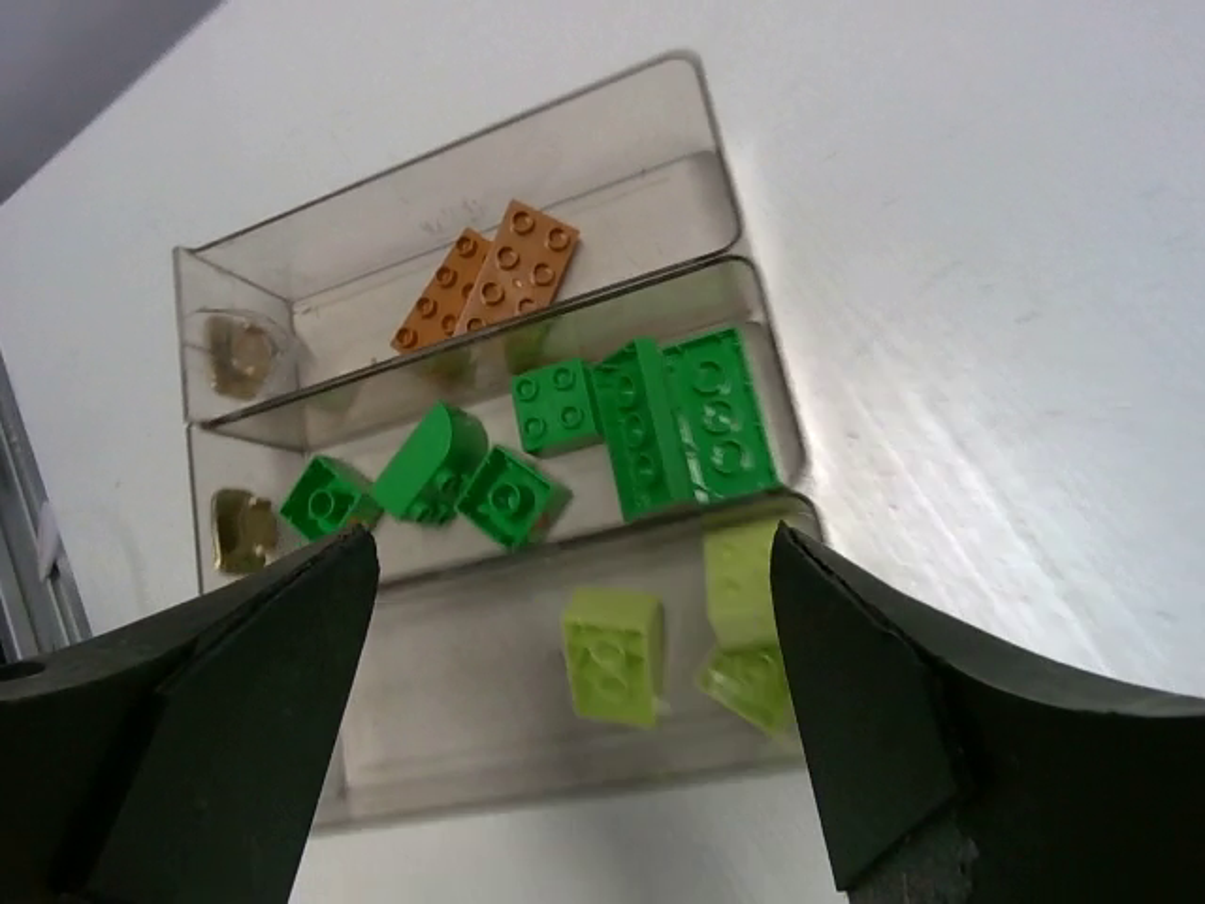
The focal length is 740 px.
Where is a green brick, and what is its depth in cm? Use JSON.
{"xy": [612, 626], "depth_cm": 25.8}
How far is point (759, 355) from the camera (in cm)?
29.0
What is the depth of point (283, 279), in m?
0.346
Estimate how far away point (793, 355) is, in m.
0.288
